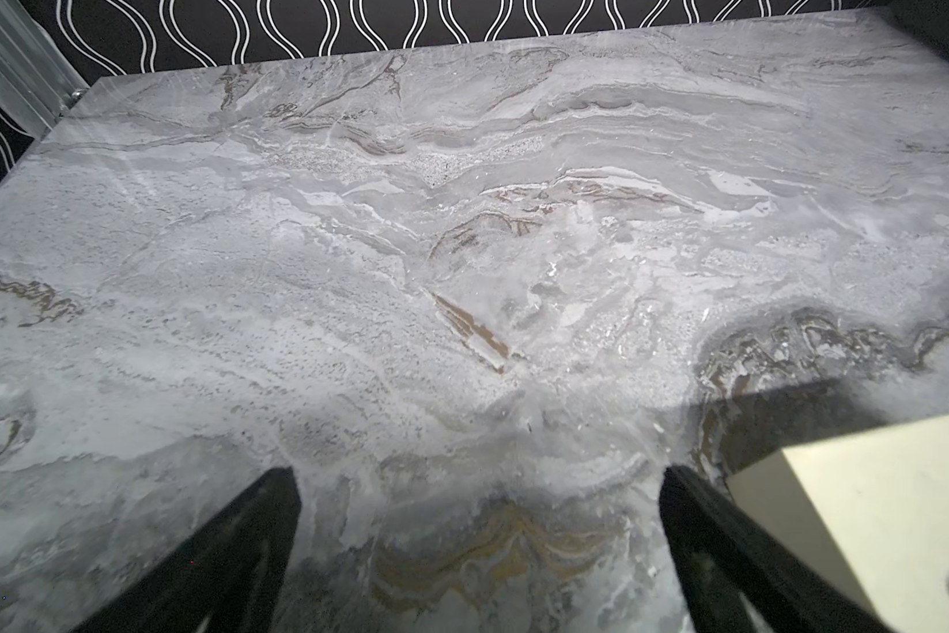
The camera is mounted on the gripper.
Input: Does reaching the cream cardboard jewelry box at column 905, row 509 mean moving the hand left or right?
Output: right
